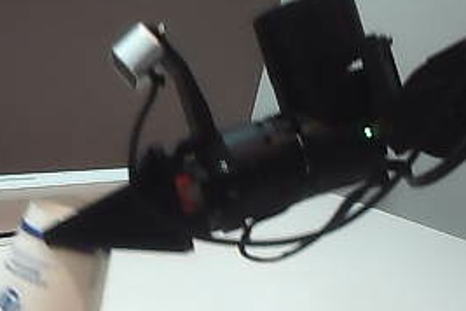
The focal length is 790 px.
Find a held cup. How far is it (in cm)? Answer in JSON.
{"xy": [47, 301], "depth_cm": 44.8}
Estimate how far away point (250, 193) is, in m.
0.447
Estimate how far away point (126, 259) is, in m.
0.806
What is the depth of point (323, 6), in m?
0.447
